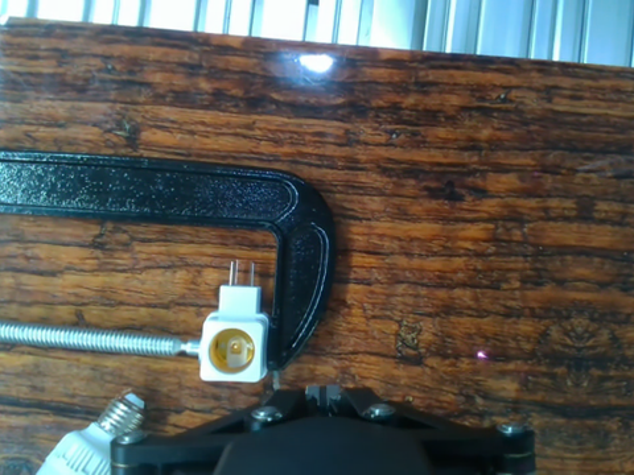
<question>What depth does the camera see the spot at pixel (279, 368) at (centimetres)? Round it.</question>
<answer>41</answer>
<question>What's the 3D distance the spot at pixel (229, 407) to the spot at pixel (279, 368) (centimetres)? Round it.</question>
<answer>5</answer>
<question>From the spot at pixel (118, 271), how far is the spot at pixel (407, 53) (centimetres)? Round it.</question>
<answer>26</answer>
